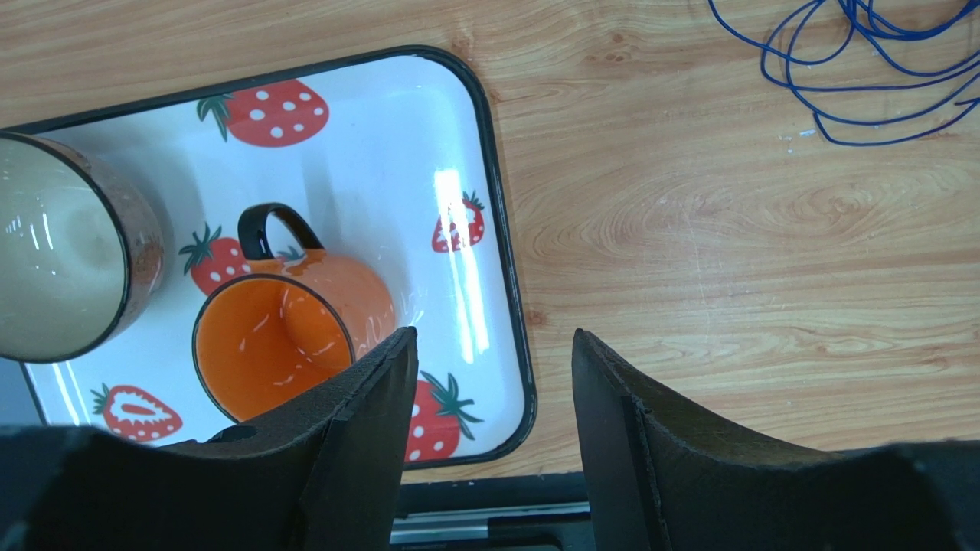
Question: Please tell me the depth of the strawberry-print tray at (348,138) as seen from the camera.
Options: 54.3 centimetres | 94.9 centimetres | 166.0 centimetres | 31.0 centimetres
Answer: 31.0 centimetres

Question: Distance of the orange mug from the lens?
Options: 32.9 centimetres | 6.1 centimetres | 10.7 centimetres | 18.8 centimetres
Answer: 32.9 centimetres

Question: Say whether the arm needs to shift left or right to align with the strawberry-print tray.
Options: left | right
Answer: left

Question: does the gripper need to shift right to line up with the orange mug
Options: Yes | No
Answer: No

